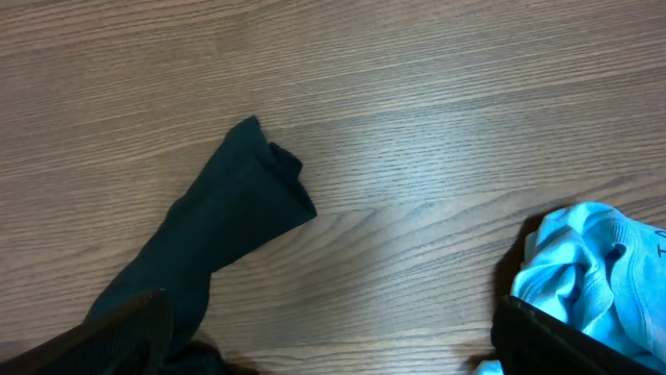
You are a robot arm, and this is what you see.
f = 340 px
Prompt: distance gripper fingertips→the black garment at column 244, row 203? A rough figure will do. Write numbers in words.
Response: twenty centimetres

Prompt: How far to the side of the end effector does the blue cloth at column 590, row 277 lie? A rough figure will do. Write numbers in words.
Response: twenty-one centimetres to the right

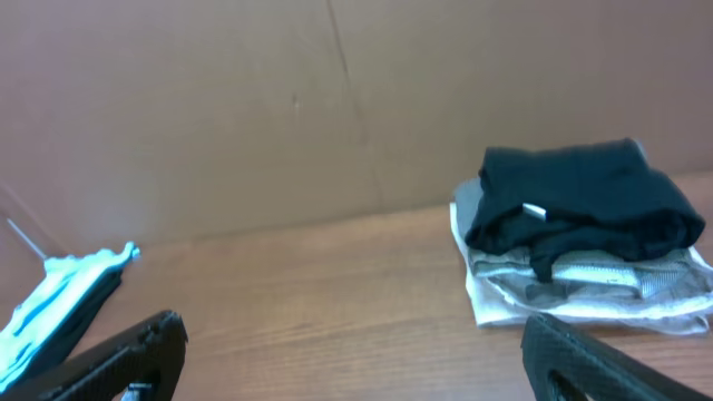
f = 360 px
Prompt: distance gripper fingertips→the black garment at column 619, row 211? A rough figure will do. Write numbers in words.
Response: thirty-nine centimetres

